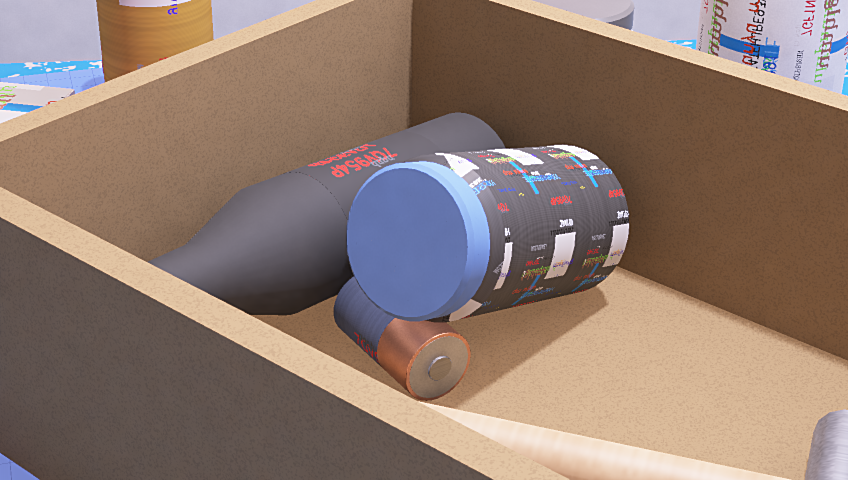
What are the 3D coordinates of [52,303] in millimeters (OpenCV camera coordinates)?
(-133, 23, 539)

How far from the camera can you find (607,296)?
718 millimetres

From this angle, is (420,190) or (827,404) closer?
(420,190)

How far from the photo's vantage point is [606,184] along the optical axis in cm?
68.3

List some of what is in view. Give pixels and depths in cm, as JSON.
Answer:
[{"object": "battery", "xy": [404, 345], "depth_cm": 63.1}]

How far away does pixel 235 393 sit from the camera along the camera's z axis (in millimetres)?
483

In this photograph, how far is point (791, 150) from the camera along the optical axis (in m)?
0.65

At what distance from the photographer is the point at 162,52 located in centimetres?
78.2

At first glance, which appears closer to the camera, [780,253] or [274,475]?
[274,475]

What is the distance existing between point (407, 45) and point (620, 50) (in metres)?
0.13

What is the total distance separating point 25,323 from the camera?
55.8 cm

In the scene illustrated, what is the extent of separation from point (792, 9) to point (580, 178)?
5.72 inches

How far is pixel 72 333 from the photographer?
0.54 meters

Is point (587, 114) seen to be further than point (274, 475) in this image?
Yes

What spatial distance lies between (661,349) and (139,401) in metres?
0.26

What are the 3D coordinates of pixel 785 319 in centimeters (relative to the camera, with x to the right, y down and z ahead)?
(16.5, 3.6, 68.7)

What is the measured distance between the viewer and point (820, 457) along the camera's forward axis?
576 millimetres

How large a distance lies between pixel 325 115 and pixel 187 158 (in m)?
0.09
